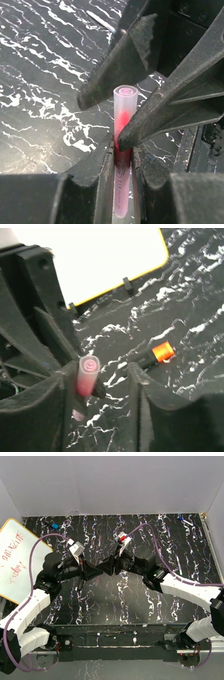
How far is it from the pink pen @ (x=122, y=187) over to point (x=108, y=110)?
a) 0.550m b) 0.280m
b
What depth does the camera see the pink pen @ (x=122, y=187) at?
a) 0.146m b) 0.495m c) 0.911m d) 0.268m
a
Now determine: point (x=108, y=216) or point (x=61, y=134), which is farther from the camera?
a) point (x=108, y=216) b) point (x=61, y=134)
b
